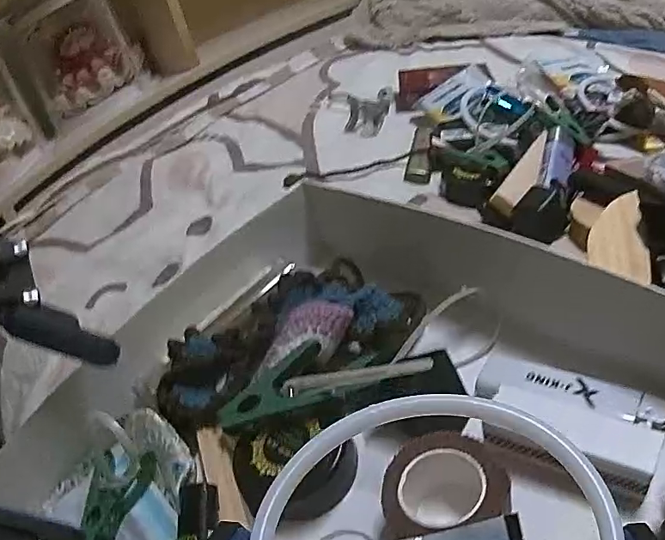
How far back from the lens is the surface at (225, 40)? 34.6 inches
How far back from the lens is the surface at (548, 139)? 12.6 inches
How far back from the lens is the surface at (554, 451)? 4.4 inches
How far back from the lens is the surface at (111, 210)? 17.6 inches
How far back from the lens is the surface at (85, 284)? 14.6 inches
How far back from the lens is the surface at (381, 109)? 18.9 inches
